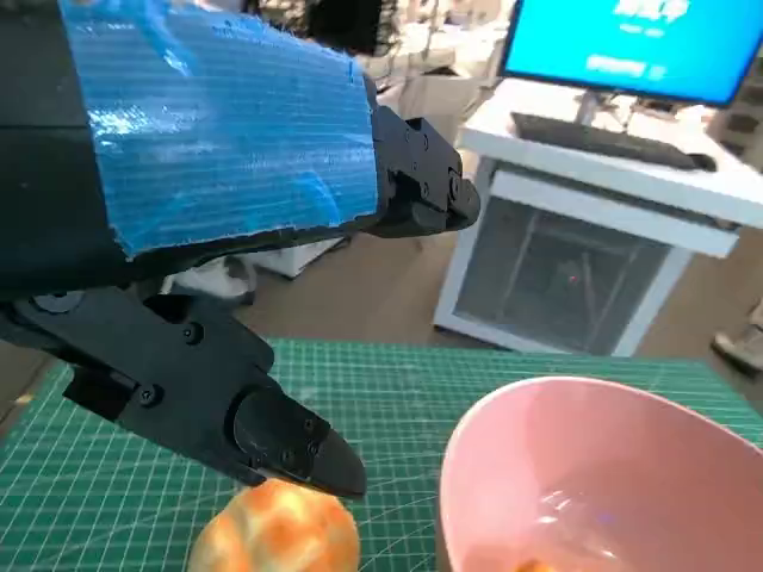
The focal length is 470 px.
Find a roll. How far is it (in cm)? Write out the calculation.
Location: (278, 529)
Opposite edges: (206, 524), (355, 524)
Span in pixels = 355 - 206 = 149 px
Real span: about 7.1 cm
Distance from the camera = focal length * real span / span in pixels = 470 * 7.1 / 149 = 22.4 cm
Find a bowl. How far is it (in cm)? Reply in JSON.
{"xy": [597, 466], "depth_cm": 26.9}
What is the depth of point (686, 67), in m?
0.929
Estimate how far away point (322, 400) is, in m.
0.345
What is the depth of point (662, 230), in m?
0.930
